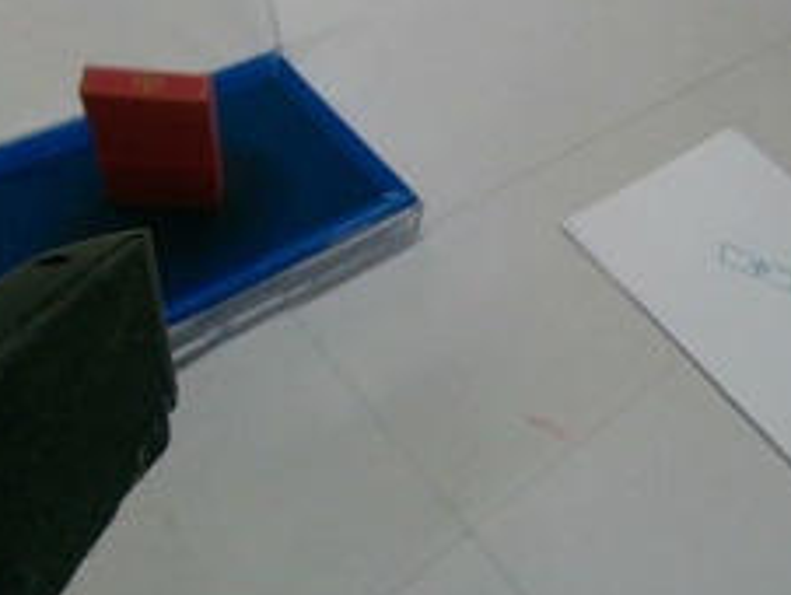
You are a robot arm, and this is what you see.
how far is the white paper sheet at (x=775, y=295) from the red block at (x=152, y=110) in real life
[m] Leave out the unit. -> 0.216
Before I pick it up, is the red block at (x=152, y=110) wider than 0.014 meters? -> yep
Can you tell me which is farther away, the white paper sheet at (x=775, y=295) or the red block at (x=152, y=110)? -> white paper sheet
